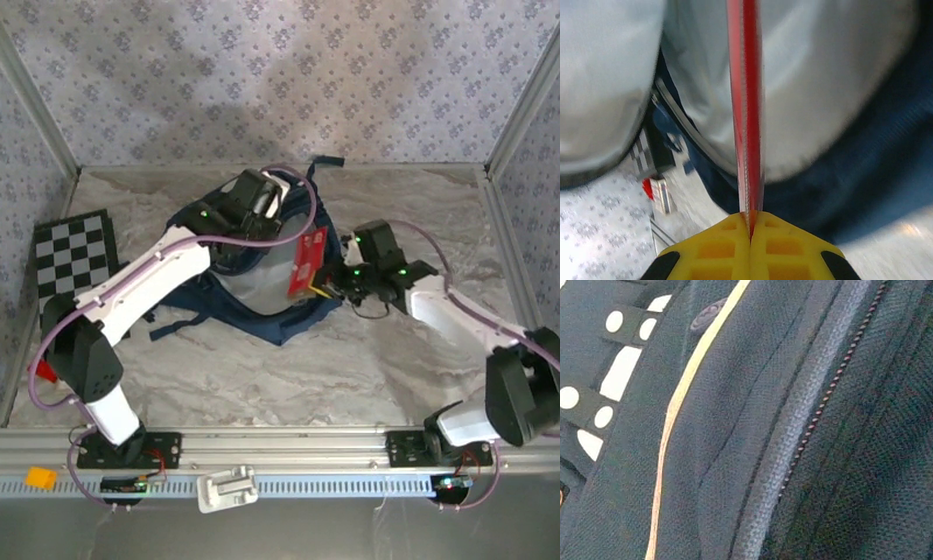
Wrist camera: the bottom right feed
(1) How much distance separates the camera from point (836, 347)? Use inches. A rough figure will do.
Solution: Approximately 3 in.
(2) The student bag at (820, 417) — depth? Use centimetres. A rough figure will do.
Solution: Approximately 8 cm.
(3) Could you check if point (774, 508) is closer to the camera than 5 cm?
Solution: Nope.
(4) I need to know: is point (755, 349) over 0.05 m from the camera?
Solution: Yep.
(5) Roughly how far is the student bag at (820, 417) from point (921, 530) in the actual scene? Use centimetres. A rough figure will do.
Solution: Looks like 3 cm.
